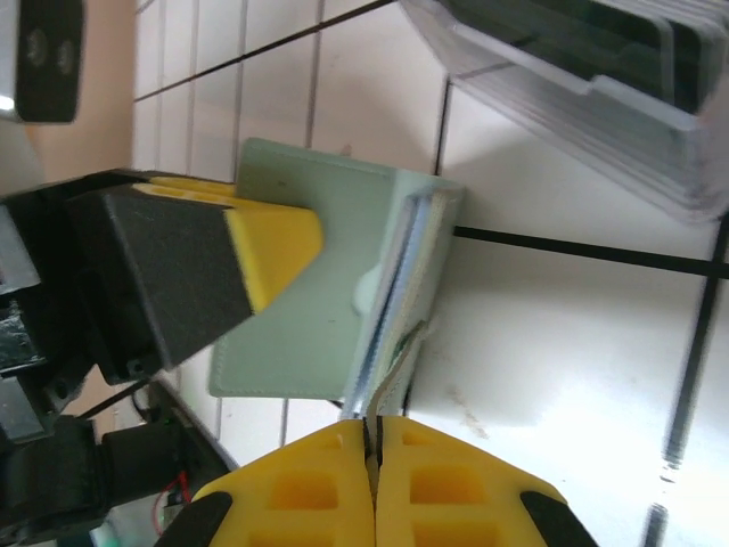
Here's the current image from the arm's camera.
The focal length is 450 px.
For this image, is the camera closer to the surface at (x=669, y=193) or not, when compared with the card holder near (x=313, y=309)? yes
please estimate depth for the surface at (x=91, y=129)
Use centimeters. 57.9 cm
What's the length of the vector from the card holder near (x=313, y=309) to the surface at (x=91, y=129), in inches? 22.0 in
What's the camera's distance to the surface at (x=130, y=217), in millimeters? 131 mm
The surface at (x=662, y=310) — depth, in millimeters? 124 mm
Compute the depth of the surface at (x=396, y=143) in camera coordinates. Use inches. 8.0 in
